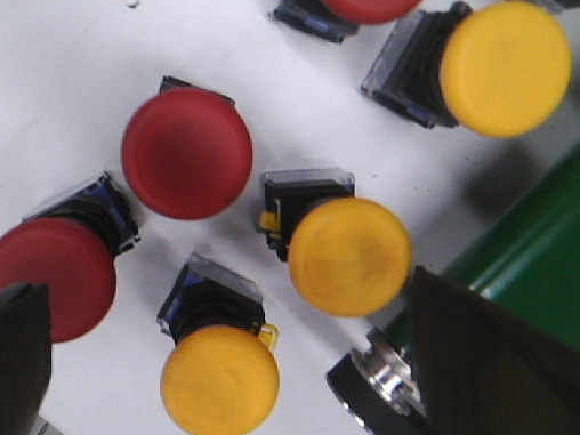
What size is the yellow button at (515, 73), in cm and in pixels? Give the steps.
Actual size ≈ 3.8 cm
Edges: (449, 40), (562, 97)
Size in pixels = sqrt((562 - 449)^2 + (97 - 40)^2) = 127 px
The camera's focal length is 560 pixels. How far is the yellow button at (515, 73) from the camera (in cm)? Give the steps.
Distance = focal length * actual size / size in pixels = 560 * 3.8 / 127 = 16.8 cm
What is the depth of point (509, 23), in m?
0.162
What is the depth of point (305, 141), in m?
0.240
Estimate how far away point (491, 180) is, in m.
0.251
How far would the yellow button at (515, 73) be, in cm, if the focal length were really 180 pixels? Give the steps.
Distance = focal length * actual size / size in pixels = 180 * 3.8 / 127 = 5.4 cm
